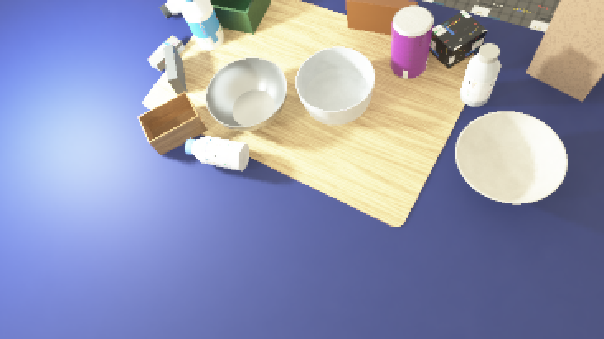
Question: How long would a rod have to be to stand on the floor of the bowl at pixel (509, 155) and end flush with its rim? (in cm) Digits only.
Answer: 4

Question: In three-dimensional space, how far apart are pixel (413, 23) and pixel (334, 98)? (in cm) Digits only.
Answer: 19

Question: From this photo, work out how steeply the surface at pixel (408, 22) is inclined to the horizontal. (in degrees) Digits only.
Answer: 1

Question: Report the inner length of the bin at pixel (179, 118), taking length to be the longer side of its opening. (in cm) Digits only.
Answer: 10

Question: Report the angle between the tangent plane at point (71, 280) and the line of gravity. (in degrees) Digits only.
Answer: 90

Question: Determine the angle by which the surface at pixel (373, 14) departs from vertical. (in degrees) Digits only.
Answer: 0

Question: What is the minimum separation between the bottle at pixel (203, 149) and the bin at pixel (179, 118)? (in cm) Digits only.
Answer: 2

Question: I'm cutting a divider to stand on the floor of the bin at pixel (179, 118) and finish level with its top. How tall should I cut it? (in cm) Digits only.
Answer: 5

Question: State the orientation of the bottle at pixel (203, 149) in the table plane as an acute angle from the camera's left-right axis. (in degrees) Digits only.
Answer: 16

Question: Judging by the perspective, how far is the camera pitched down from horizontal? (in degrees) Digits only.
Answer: 63

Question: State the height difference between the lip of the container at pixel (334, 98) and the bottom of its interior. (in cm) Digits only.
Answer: 5

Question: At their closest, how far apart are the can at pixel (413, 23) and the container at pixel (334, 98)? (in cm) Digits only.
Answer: 4

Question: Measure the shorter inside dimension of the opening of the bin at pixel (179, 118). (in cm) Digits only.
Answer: 6

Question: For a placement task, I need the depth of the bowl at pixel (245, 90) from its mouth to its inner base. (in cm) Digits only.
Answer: 6

